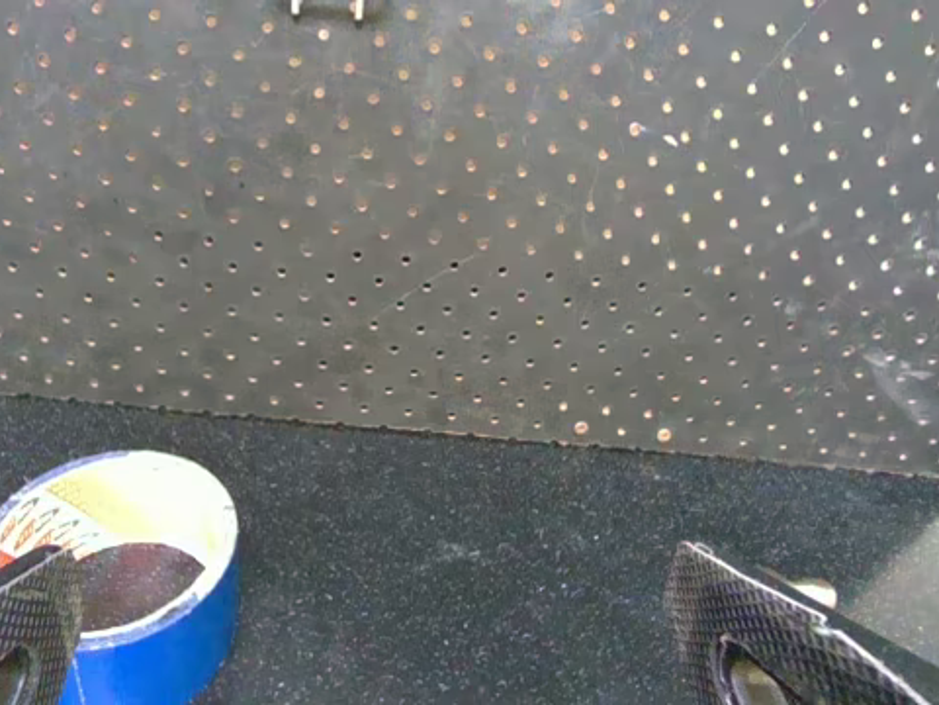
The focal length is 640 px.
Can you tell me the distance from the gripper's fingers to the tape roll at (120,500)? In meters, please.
Roughly 0.208 m.

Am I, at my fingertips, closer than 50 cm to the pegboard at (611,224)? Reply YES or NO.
YES.

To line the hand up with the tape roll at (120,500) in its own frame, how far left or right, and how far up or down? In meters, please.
Left: 0.112 m; down: 0.109 m.

